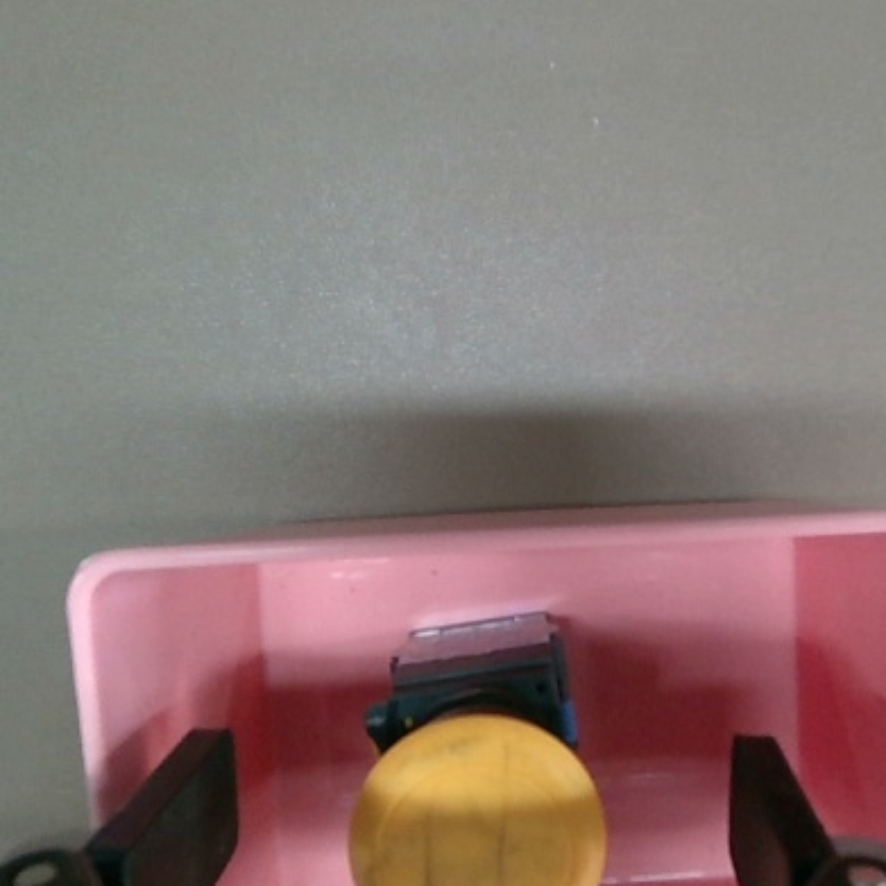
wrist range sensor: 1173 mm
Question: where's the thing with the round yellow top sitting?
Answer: It's inside the pink plastic bin.

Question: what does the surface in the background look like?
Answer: plain grey, slightly speckled

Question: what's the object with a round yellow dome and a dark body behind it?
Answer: It looks like a push button with a dark housing.

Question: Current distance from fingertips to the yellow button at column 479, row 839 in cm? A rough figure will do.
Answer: I'd put it at 3 centimeters.

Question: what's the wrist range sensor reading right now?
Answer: The wrist range sensor reads 1173 mm.

